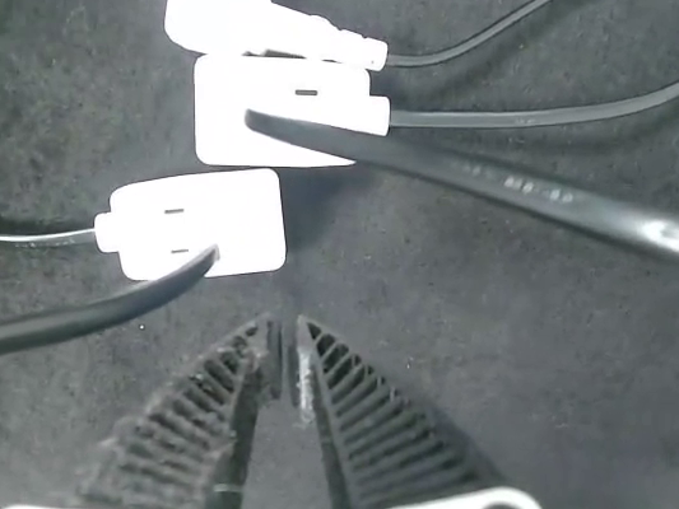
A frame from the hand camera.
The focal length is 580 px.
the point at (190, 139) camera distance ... 7.2 inches
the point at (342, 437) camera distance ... 3.7 inches
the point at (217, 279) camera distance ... 7.6 inches
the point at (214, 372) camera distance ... 4.3 inches
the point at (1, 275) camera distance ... 7.3 inches
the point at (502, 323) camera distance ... 8.2 inches
